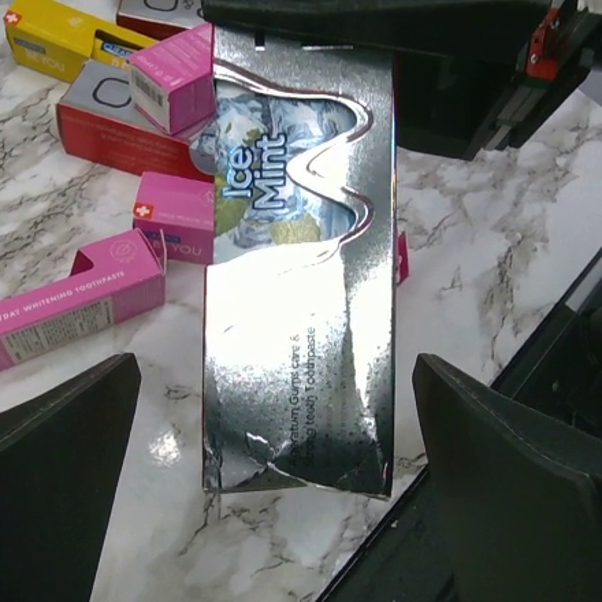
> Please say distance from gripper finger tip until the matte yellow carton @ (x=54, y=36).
32.1 centimeters
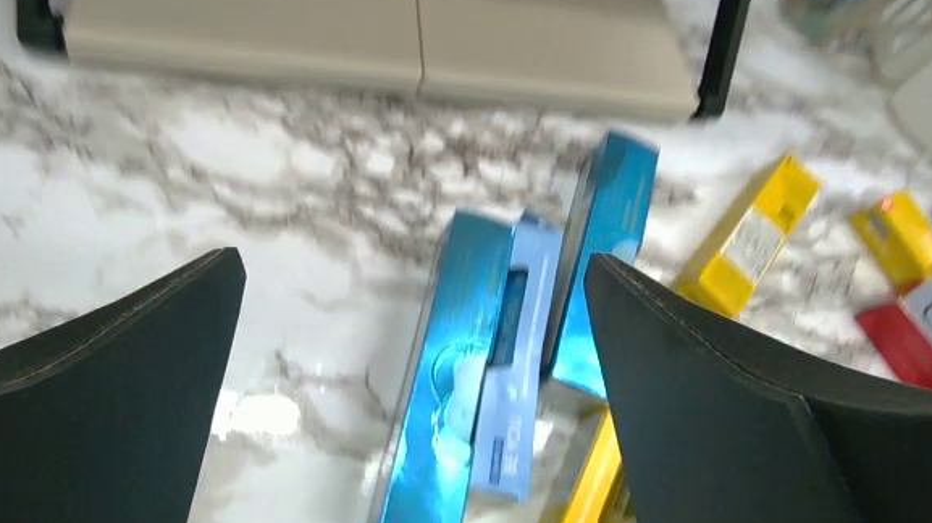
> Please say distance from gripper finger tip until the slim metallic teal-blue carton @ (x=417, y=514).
20.5 centimeters
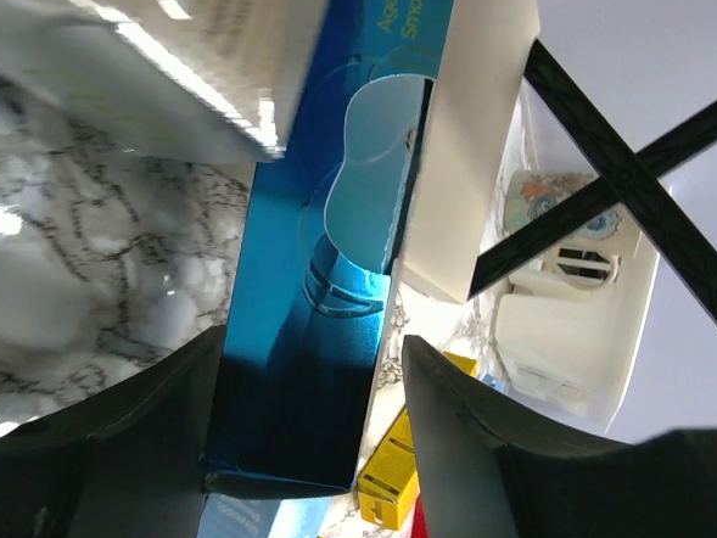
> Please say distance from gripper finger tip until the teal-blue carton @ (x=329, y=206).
5.3 centimeters
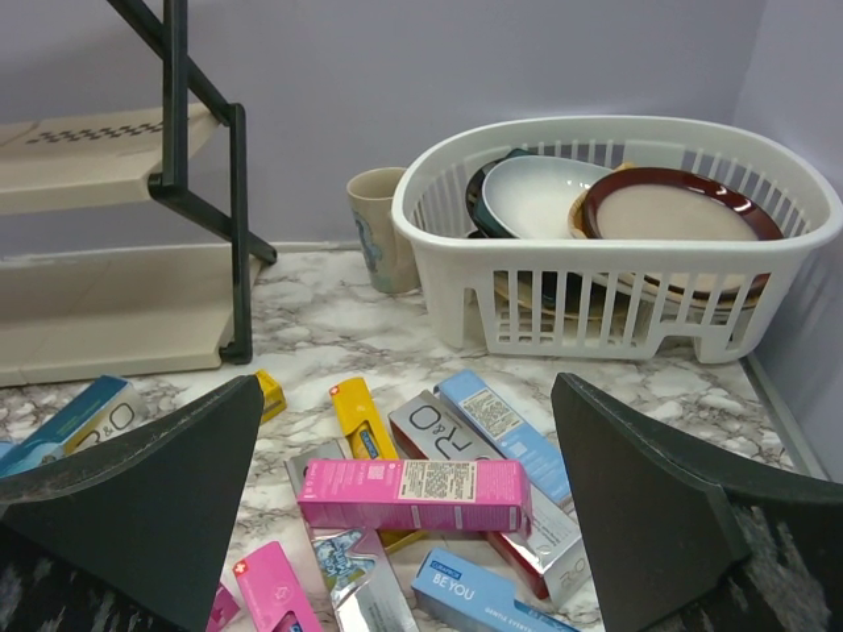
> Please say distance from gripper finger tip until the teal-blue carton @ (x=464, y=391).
34.6 centimeters
